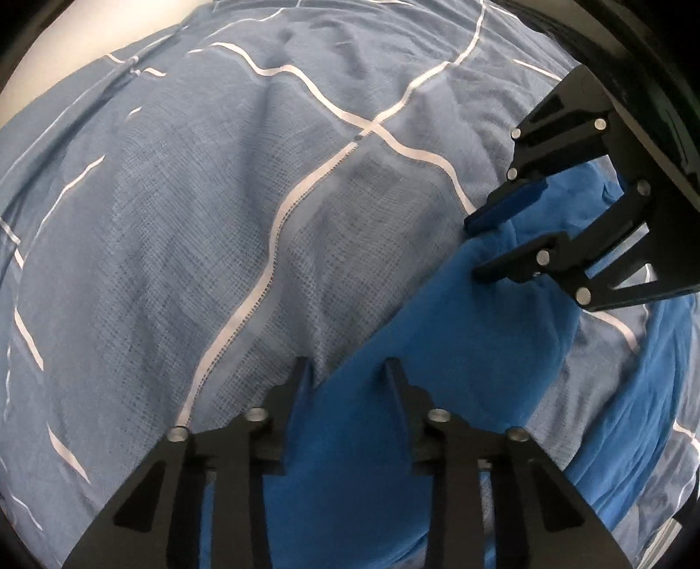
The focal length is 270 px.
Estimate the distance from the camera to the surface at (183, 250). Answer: 122 millimeters
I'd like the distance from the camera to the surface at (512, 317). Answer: 127 millimeters
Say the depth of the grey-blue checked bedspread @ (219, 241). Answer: 130 millimeters
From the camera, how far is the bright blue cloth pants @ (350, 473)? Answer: 93 millimeters
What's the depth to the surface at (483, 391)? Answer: 109 millimeters
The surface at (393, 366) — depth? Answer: 104 millimeters
